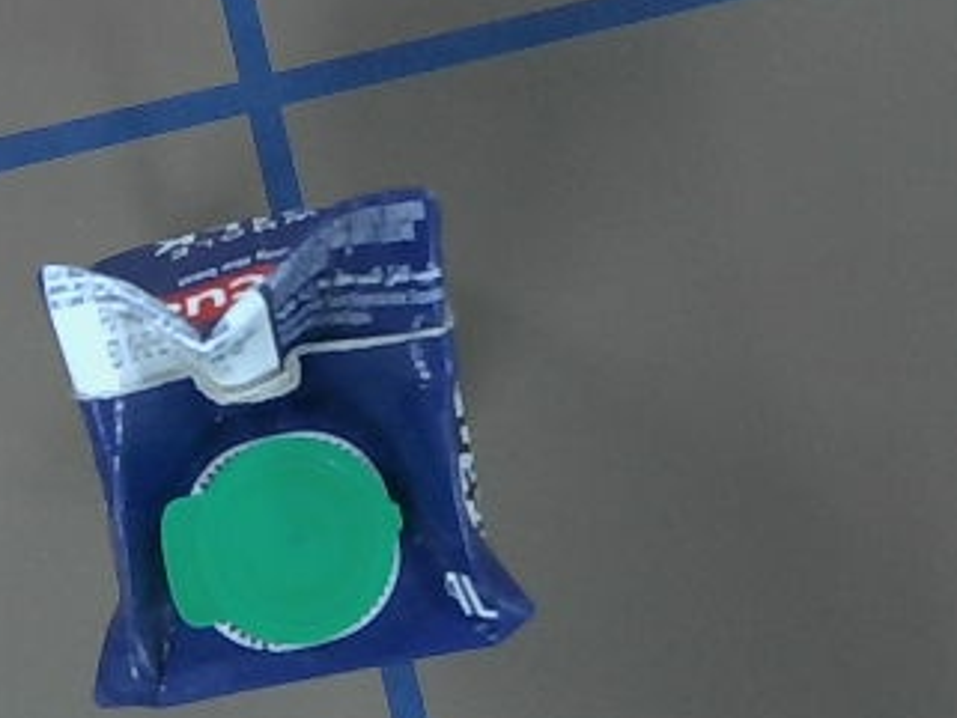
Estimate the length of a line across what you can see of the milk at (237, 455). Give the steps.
Actual span ≈ 5.5 cm
Endpoints: (104, 481), (464, 413)
Apparent span = √((464 − 104)² + (481 − 413)²) = 366 px
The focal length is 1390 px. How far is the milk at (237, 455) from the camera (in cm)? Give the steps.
Depth = focal length × actual span ÷ apparent span = 1390 × 5.5 ÷ 366 = 20.9 cm
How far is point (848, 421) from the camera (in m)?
0.399
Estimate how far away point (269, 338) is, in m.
0.207
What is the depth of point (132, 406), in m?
0.205
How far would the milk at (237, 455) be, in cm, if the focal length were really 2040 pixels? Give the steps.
Depth = focal length × actual span ÷ apparent span = 2040 × 5.5 ÷ 366 = 30.7 cm
